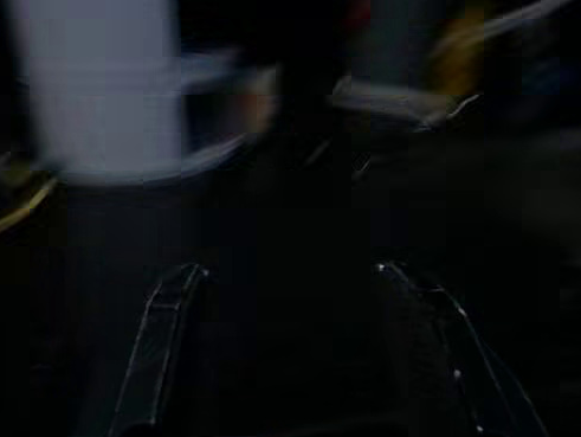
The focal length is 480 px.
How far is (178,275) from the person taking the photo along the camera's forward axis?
9.6 centimetres

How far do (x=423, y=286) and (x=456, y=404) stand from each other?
2.5 centimetres

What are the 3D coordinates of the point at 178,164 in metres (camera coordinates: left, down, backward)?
(0.112, -0.054, -0.474)

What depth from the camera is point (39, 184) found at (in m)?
0.427

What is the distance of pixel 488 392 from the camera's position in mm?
71

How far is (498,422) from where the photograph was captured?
6.7cm

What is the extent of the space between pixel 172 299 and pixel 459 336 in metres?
0.049

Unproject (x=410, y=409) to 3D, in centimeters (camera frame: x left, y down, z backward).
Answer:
(-2.1, 3.3, -8.5)

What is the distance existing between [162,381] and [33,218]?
0.367 meters

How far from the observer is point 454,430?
71 millimetres

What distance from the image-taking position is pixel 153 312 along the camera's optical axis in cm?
8.1

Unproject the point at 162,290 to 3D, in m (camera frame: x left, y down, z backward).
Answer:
(0.024, 0.014, -0.089)

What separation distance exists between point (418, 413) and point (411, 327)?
15 mm

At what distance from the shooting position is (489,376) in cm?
7.3

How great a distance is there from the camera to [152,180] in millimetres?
466

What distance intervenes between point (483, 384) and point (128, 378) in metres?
0.052

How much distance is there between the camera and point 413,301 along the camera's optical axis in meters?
0.089
